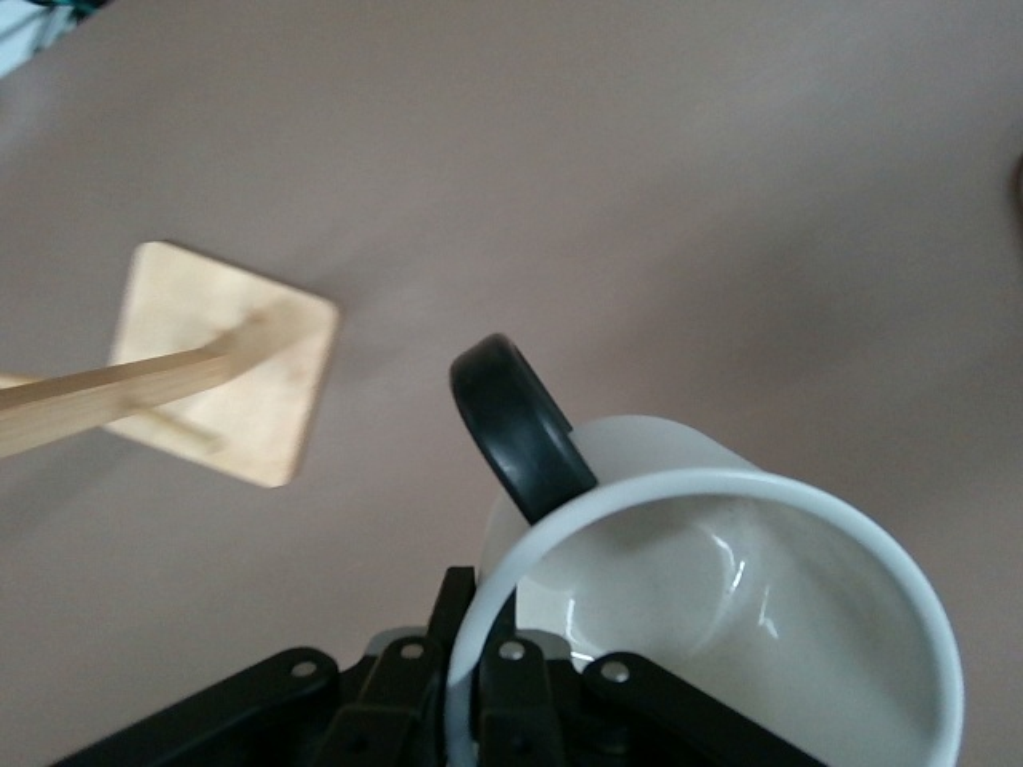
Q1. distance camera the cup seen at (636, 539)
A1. 192 mm, roughly.

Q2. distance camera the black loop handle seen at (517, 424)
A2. 118 mm, roughly.

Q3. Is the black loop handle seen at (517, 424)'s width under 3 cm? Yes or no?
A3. Yes

